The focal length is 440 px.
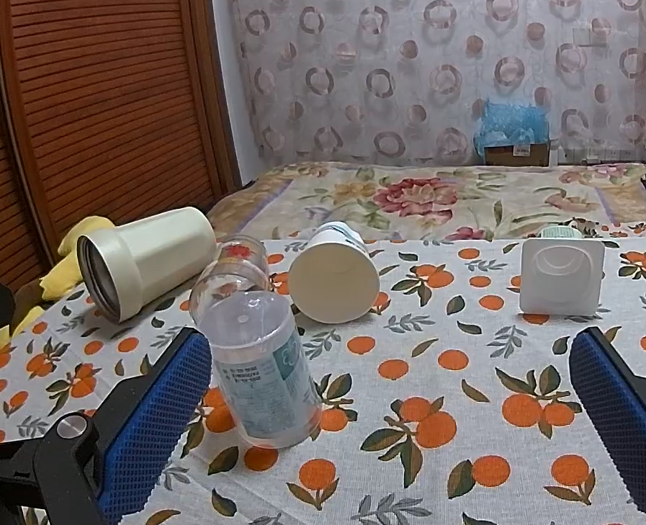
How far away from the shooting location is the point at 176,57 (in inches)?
49.19

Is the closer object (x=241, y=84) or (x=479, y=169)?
(x=479, y=169)

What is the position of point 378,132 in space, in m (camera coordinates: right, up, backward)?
(0.277, 0.662, -2.193)

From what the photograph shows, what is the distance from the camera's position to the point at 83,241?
1.299 ft

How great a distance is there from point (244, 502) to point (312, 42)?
2.238 meters

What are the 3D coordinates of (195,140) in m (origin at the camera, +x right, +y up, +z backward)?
(-0.431, 0.389, -1.393)

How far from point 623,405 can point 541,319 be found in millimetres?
256

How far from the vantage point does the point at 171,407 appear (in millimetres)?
97

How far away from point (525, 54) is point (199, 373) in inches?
84.80

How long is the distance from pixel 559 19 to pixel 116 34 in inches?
72.39

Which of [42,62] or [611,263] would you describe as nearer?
[611,263]

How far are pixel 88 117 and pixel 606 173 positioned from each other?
1555 millimetres

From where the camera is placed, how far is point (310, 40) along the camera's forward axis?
2077 mm

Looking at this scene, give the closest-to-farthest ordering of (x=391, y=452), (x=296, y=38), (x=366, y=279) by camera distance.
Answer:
1. (x=391, y=452)
2. (x=366, y=279)
3. (x=296, y=38)

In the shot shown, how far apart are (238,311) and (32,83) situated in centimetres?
91.6

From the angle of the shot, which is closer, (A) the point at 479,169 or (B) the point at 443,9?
(A) the point at 479,169

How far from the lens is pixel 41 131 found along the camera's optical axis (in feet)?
2.747

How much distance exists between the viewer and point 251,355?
0.223 m

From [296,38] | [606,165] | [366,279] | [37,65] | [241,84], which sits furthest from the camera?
[241,84]

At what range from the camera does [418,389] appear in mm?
276

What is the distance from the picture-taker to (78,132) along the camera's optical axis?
37.27 inches

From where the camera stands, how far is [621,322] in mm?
277

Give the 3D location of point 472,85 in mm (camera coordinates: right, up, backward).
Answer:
(705, 848, -1924)
